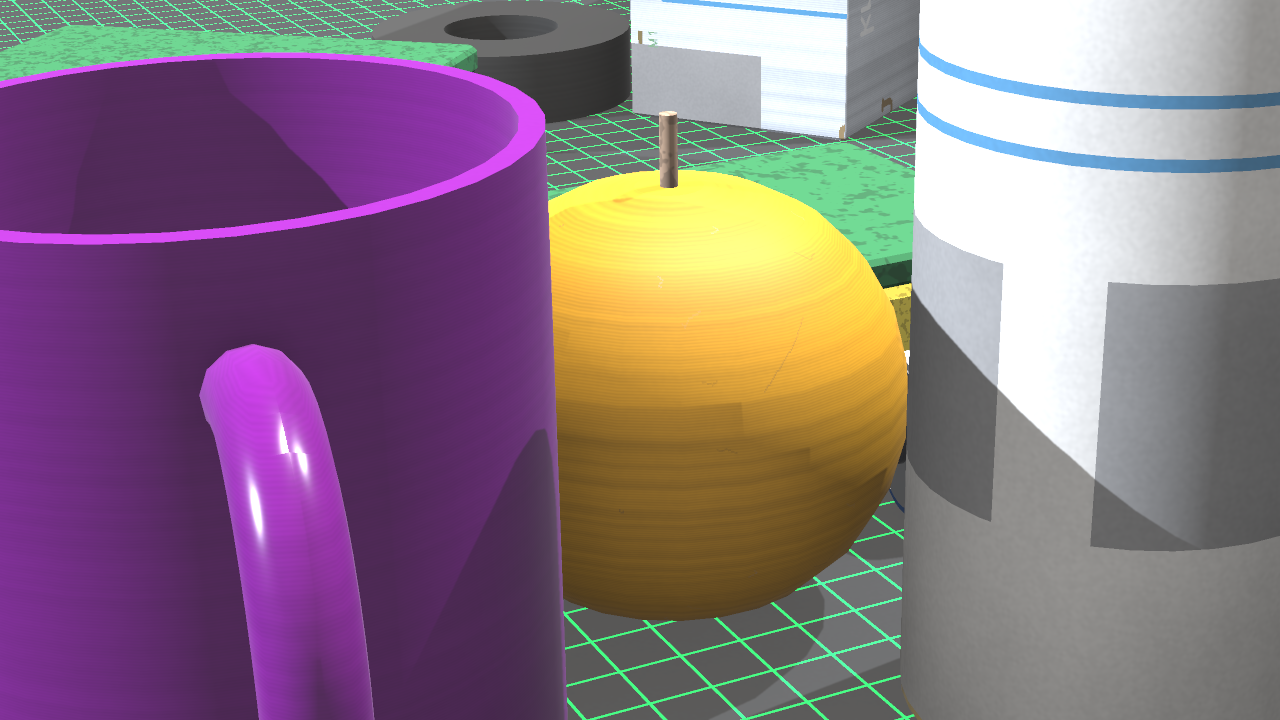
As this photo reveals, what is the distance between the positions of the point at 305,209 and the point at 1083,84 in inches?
4.16

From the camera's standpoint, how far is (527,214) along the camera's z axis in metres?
0.221

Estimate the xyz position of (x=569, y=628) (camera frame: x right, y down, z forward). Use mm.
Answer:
(-10, 38, 294)

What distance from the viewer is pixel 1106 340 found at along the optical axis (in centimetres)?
22.4

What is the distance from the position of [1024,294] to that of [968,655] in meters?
0.048

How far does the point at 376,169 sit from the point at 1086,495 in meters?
0.099

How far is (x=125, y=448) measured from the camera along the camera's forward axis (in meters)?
0.200

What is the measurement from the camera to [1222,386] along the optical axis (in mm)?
225

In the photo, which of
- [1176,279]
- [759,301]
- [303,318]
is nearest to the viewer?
[303,318]

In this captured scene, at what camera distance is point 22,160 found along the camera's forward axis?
25.5 cm

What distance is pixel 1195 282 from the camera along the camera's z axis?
0.220 meters

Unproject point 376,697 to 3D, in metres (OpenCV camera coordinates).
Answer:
(-0.028, 0.036, 0.218)

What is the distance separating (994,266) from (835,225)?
0.158 metres

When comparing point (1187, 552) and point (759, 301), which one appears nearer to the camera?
point (1187, 552)

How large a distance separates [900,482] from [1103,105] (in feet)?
0.392

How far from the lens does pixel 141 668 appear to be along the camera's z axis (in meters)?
0.209

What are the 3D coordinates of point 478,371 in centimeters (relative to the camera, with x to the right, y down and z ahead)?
(-1.7, 0.1, 21.6)

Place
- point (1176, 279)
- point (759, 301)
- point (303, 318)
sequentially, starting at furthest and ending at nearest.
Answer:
point (759, 301), point (1176, 279), point (303, 318)

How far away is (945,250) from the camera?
236mm

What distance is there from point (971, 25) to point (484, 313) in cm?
6.1

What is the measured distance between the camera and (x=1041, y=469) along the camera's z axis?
23.3cm

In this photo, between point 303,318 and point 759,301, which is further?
point 759,301

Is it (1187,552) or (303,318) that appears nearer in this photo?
(303,318)
